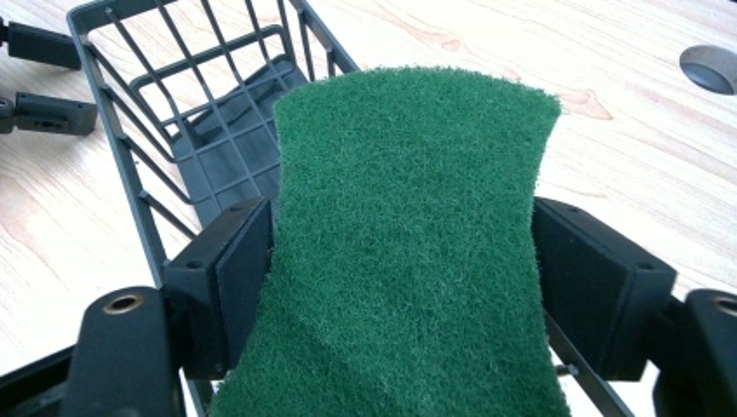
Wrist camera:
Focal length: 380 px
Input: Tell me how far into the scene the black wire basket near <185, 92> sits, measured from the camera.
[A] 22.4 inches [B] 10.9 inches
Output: [B] 10.9 inches
